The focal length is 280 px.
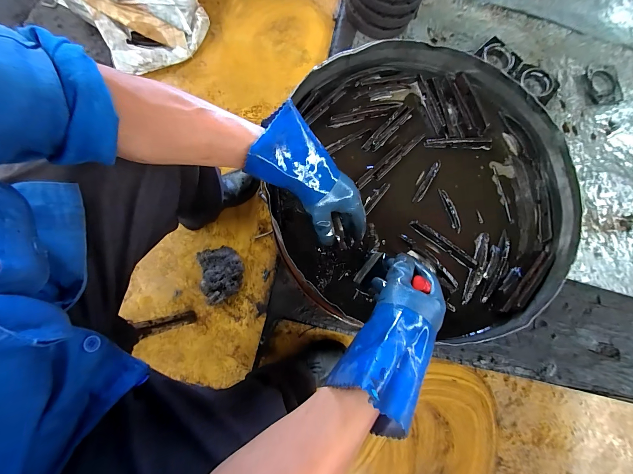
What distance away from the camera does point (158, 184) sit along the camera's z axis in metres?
0.406

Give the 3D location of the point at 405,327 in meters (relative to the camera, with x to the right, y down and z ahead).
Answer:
(0.093, 0.094, 0.288)

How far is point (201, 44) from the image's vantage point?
101.1 centimetres

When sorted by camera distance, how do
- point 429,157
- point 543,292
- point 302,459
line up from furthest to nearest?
point 429,157
point 543,292
point 302,459

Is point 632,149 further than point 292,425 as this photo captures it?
Yes

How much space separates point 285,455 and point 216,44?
1.233 meters

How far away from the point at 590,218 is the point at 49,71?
134.5 centimetres

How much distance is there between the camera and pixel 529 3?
117.2cm

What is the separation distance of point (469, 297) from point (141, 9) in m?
1.271

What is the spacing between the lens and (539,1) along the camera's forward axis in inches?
46.36

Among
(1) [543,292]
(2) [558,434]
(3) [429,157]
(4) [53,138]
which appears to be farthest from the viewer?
(2) [558,434]

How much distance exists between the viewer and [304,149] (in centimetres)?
37.0

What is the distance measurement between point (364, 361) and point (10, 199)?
0.353m

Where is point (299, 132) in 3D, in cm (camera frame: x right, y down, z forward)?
(-2.3, -13.8, 36.4)

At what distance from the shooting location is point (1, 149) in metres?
0.245

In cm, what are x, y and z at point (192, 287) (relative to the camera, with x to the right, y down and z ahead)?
(-37.4, 15.3, 83.4)

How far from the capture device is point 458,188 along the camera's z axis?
22.03 inches

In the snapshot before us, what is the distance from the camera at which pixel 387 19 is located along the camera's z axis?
996mm

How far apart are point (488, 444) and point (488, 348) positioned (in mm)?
273

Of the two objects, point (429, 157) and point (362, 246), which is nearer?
point (362, 246)

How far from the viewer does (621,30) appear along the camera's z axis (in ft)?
3.814

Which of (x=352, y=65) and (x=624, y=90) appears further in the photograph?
(x=624, y=90)

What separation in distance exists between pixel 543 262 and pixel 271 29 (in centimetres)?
116.6
